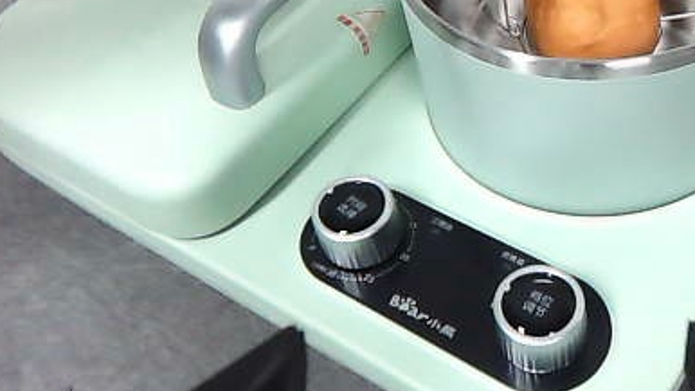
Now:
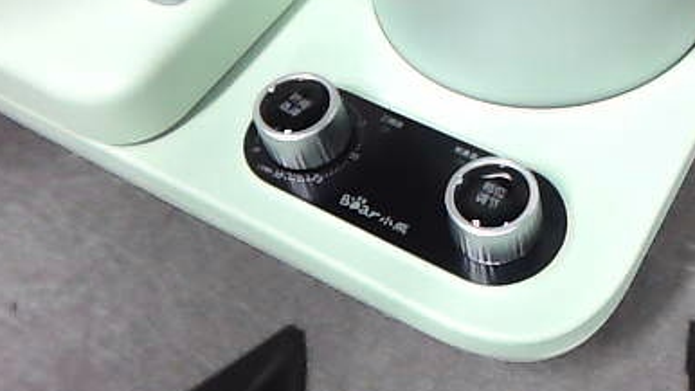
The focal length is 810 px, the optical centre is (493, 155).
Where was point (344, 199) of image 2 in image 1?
[394, 300]
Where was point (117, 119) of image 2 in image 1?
[183, 216]
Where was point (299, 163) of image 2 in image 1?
[352, 262]
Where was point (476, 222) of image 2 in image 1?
[522, 330]
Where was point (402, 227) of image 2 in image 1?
[449, 331]
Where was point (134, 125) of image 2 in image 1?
[197, 221]
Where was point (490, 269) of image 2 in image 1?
[535, 377]
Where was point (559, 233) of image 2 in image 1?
[603, 344]
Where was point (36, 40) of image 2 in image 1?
[113, 137]
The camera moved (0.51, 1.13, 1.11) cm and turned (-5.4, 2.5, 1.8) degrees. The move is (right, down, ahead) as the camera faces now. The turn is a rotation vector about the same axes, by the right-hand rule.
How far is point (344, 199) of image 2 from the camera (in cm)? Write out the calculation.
In image 1: (394, 300)
Lens distortion: small
Without the rotation = (394, 300) rotated by (5.4, -2.5, -1.8) degrees = (363, 226)
Parallax in y = 226 - 199 = 27 px
Pixels from centre = 226 - 155 = 71 px
Depth = (focal length * move down - pixels from centre * move ahead) / parallax = (810 * 1.13 - 71 * 1.11) / 27 = (915.3 - 78.81) / 27 = 836.49 / 27 = 31.0 cm
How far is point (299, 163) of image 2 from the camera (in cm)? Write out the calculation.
In image 1: (352, 262)
Lens distortion: small
Without the rotation = (352, 262) rotated by (5.4, -2.5, -1.8) degrees = (319, 191)
Parallax in y = 191 - 163 = 28 px
Pixels from centre = 191 - 155 = 36 px
Depth = (focal length * move down - pixels from centre * move ahead) / parallax = (810 * 1.13 - 36 * 1.11) / 28 = (915.3 - 39.96) / 28 = 875.34 / 28 = 31.3 cm
